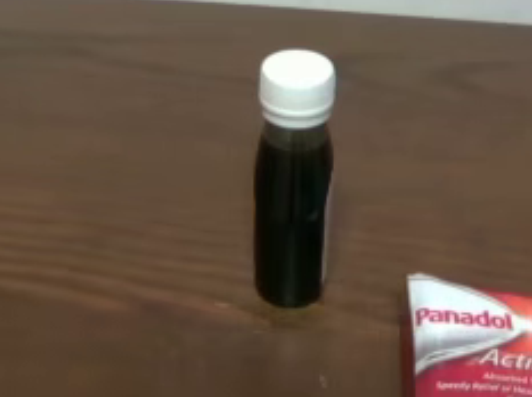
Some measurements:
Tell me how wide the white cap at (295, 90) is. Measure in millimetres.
28 millimetres
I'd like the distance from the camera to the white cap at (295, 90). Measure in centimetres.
28.4 centimetres
